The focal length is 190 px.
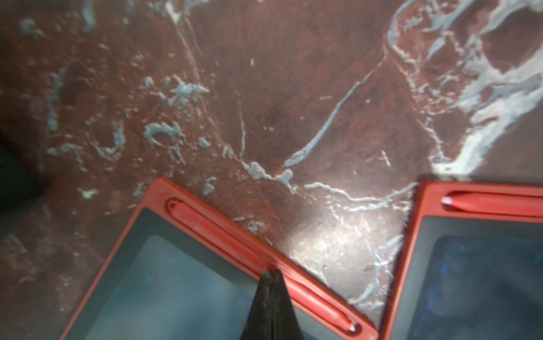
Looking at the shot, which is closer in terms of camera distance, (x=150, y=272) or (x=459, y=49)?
(x=459, y=49)

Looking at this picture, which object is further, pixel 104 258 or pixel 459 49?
pixel 104 258

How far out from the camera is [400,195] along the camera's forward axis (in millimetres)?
93

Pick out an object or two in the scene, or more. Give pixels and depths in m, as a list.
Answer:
- writing tablet [176,279]: 0.100 m
- red stylus [217,231]: 0.094 m

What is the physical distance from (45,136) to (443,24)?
0.177 m

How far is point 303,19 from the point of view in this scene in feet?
0.250

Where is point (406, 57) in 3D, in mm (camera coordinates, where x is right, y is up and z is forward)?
(57, 44, 79)

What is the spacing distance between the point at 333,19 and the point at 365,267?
0.111 metres

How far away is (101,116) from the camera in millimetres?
84

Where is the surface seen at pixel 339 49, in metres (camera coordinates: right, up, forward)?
(0.028, 0.046, 0.079)

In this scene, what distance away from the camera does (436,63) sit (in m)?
0.080

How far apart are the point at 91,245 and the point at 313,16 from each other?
0.147 meters

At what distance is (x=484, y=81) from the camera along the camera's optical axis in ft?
0.267

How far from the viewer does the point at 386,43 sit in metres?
0.078

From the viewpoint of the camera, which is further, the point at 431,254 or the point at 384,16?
the point at 431,254

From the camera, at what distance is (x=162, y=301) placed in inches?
4.05

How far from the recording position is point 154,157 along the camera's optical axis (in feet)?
0.291

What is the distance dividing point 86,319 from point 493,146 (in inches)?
8.83
